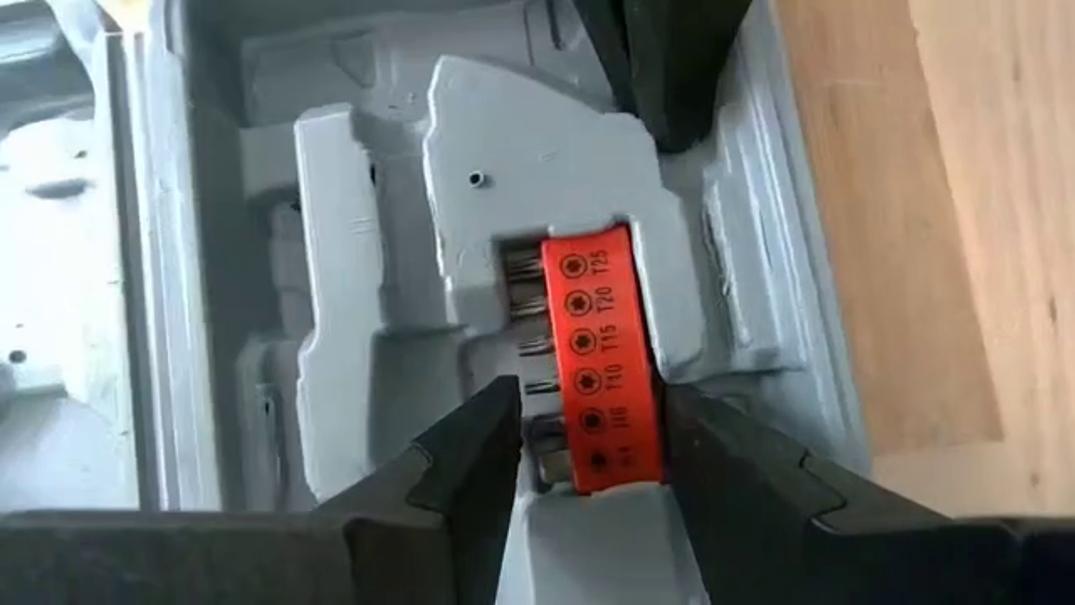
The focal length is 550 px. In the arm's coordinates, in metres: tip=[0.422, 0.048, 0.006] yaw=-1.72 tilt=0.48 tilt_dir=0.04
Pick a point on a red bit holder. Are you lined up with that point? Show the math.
Red bit holder: at (600, 360)
Spot straight below the gripper: (592, 402)
Offset right in the picture ≈ 0.002 m
Offset up in the picture ≈ 0.008 m
Picture right, in the arm's axes = (cos(yaw), sin(yaw)) = (cos(-1.72), sin(-1.72)) = (-0.149, -0.989)
Picture up, in the arm's axes = (-sin(yaw), cos(yaw)) = (0.989, -0.149)
Move = offset right · picture right + offset up · picture up = 0.002 · (-0.149, -0.989) + 0.008 · (0.989, -0.149) = (0.008, -0.003) m
New position = tip + move = (0.422, 0.048) + (0.008, -0.003) = (0.430, 0.045) m
Distance to move = √(0.008² + (-0.003)²) = 0.009 m
Lined up (within 0.02 m)? 0.009 < 0.02, so yes
